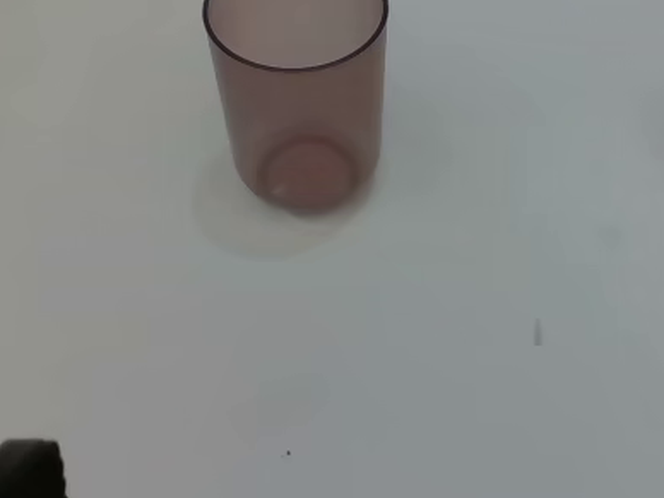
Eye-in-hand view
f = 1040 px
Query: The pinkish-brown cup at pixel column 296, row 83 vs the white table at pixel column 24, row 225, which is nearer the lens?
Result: The pinkish-brown cup
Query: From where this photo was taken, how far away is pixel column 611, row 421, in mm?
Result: Roughly 399mm
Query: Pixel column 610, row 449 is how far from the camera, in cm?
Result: Roughly 39.3cm
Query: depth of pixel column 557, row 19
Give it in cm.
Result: Roughly 53.6cm
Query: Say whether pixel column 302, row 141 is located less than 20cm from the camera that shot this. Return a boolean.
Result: False
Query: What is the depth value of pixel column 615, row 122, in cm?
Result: Roughly 49.2cm
